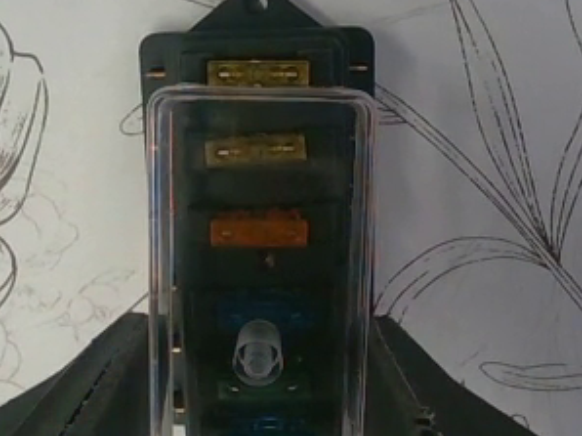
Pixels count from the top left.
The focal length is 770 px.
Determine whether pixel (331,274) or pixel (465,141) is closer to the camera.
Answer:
Looks like pixel (331,274).
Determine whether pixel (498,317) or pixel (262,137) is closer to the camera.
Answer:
Looks like pixel (262,137).
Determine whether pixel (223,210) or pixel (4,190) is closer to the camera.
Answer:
Looks like pixel (223,210).
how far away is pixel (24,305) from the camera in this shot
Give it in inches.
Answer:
Somewhere near 7.5 inches.
